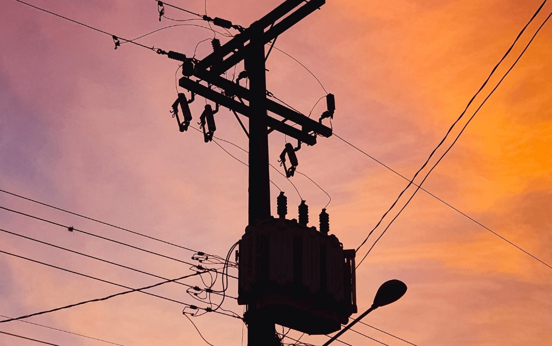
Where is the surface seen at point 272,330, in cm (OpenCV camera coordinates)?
(-5, 262, 1357)

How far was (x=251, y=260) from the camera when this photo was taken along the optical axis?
1368 cm

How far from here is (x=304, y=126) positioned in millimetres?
17328

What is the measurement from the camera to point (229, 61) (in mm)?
16406

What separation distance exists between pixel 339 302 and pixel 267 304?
1.54m

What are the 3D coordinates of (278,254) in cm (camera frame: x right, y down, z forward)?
(4, 136, 1362)

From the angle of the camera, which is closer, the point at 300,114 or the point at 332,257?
the point at 332,257

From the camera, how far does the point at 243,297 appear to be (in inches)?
539

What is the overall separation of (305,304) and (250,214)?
1849 millimetres

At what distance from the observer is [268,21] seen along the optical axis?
16203 millimetres

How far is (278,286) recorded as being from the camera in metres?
13.4

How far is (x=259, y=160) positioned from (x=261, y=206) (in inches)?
36.0

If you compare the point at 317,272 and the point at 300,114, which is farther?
the point at 300,114

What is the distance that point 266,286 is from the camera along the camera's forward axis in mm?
13398

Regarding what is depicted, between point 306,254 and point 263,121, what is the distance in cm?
278

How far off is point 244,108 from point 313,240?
324 centimetres

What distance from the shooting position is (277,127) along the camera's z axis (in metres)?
16.8

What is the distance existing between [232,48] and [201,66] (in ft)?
2.41

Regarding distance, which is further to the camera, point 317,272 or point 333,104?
point 333,104

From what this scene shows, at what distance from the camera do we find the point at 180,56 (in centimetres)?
1677

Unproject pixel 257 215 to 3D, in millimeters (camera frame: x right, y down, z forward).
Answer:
(-320, 740, 14133)
